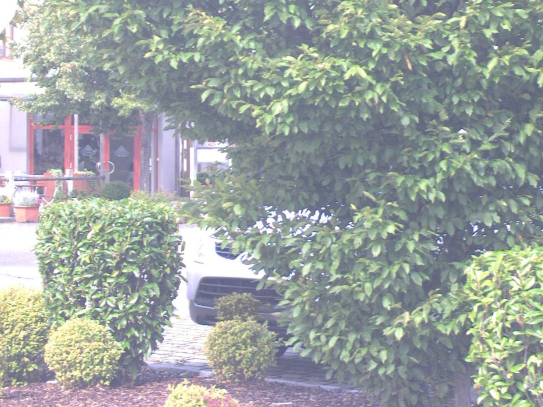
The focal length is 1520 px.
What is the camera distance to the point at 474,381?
272 inches

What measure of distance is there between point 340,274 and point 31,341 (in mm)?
4027

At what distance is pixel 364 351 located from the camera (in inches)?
274

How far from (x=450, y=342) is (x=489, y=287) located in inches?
19.3

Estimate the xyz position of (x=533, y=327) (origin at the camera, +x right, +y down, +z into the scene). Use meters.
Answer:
(1.03, 0.49, 5.99)

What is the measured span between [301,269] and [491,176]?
3.65 feet

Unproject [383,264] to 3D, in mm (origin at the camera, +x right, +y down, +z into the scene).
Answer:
(488, 264, 6667)

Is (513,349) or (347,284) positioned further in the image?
(347,284)

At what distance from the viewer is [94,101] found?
1362 inches

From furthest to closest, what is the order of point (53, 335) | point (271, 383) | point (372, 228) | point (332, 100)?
point (53, 335), point (271, 383), point (372, 228), point (332, 100)

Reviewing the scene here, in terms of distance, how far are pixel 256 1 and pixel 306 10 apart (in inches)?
8.2

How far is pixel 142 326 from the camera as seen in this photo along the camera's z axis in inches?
374

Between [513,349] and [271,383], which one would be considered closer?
[513,349]

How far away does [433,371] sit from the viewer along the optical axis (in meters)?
6.85

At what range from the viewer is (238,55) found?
6.26m

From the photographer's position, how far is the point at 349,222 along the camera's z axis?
292 inches

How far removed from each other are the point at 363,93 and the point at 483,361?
121cm

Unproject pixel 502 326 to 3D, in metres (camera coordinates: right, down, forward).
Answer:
(0.95, 0.50, 6.25)

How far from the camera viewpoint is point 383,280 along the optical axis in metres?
6.57

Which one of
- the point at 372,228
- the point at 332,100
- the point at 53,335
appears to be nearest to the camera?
the point at 332,100

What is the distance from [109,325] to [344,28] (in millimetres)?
3929

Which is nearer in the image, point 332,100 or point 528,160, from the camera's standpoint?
point 332,100

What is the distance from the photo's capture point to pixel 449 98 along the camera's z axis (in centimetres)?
644
